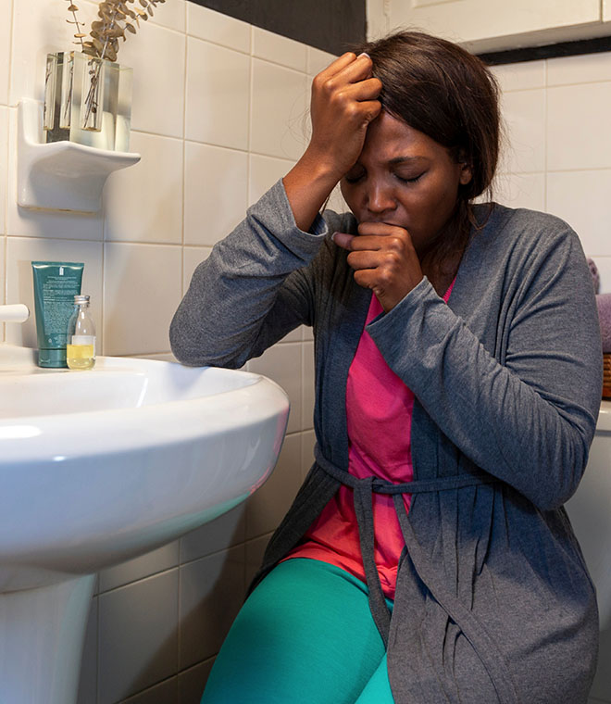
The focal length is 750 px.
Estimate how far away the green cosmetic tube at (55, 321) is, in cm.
102.0
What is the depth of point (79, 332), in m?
0.999
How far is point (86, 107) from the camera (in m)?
1.019
